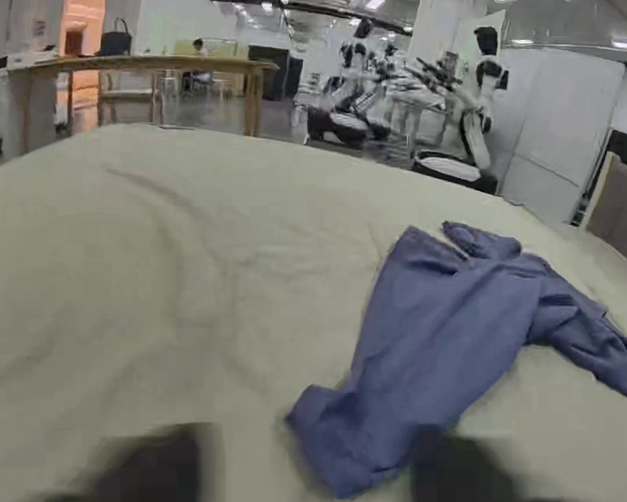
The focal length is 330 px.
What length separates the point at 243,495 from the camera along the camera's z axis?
155 millimetres

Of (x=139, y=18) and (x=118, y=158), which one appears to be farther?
(x=139, y=18)

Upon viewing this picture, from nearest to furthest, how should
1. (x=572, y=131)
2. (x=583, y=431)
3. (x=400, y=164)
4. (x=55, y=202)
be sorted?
(x=583, y=431) < (x=55, y=202) < (x=572, y=131) < (x=400, y=164)

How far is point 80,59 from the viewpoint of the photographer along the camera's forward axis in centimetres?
139.6

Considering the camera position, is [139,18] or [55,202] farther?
[139,18]

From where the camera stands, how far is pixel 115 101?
7.956ft

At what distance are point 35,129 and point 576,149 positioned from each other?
431.2 centimetres

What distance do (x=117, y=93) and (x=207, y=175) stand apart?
8.656ft

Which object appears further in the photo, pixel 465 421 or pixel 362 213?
pixel 362 213

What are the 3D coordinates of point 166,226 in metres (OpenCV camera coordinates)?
(-0.194, -0.036, 0.414)

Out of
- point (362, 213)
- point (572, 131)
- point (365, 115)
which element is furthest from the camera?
point (365, 115)

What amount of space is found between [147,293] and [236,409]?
0.152m

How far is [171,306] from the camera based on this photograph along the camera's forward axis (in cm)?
28.4

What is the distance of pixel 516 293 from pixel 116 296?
44.4cm

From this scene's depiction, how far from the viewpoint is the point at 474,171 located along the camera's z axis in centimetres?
244.4

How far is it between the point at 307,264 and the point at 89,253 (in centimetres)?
26.0

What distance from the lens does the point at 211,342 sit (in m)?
0.256

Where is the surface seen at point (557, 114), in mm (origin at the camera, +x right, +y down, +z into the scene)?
(2283, -1346, 2436)

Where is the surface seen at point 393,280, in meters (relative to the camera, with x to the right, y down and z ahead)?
(0.093, 0.034, 0.379)

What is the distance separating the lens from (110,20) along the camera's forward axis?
4.747 meters

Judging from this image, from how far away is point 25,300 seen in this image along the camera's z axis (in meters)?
0.239

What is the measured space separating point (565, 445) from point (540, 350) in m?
0.138

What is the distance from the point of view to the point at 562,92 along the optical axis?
2335 mm
